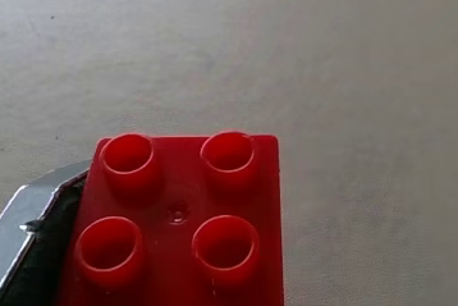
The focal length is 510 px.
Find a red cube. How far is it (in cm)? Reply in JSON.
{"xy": [170, 295], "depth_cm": 7.0}
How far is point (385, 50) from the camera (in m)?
0.172
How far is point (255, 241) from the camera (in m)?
0.071
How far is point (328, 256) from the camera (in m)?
0.116
